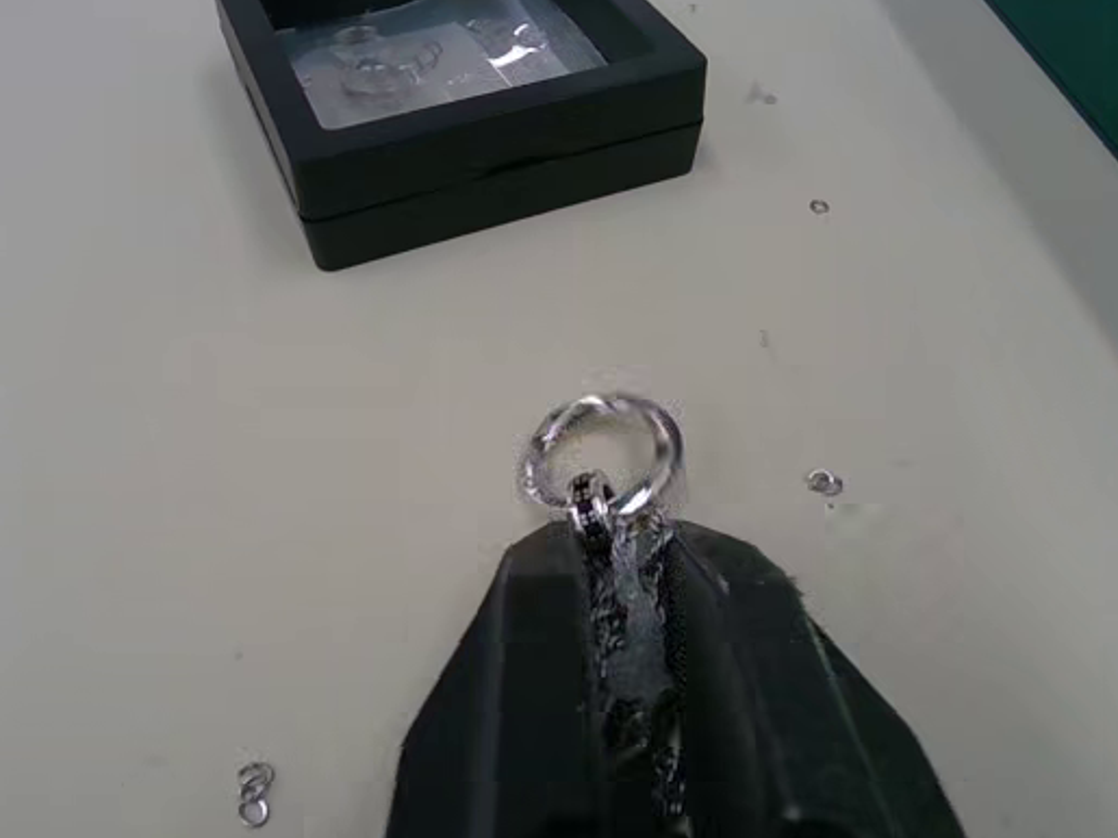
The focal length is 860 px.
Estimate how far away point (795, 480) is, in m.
0.118
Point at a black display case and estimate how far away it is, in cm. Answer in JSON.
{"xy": [380, 187], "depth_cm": 13.3}
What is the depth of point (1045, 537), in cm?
11.4
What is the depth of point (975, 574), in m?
0.111
